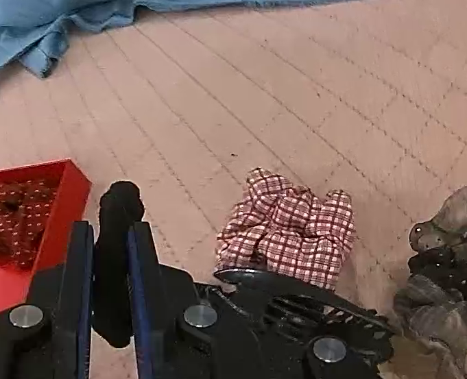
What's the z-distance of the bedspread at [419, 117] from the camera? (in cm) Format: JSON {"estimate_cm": 28.3}
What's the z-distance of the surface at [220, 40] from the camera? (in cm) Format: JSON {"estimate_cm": 40.4}
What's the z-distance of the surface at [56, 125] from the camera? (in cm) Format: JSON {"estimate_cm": 41.9}
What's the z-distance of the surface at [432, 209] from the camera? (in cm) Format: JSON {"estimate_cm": 24.8}
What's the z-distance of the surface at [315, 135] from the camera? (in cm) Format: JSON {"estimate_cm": 30.7}
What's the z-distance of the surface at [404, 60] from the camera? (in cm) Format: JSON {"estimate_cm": 31.1}
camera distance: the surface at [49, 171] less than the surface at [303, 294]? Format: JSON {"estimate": false}
